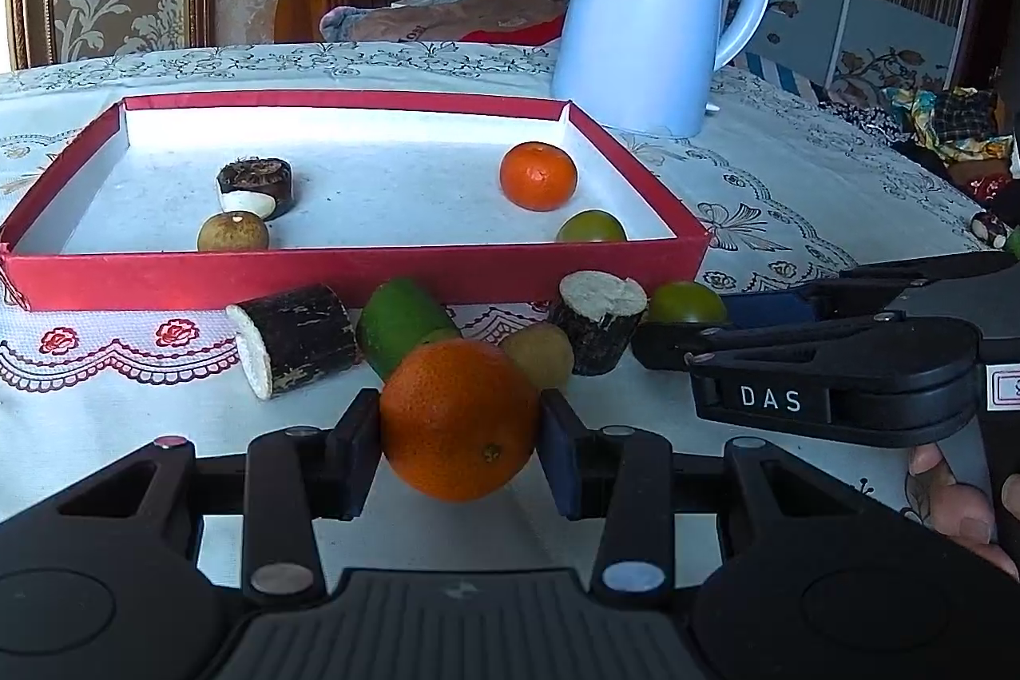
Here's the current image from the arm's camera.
how wide the small orange near <538, 176> is (mm)? A rough figure will do. Reply in plain English. To fit around the small orange near <538, 176>, the fingers should spread 43 mm.
The brown round fruit near <232, 230> vs the small orange near <538, 176>, which is nearer the lens? Reply in plain English. Between the brown round fruit near <232, 230> and the small orange near <538, 176>, the one more in the foreground is the brown round fruit.
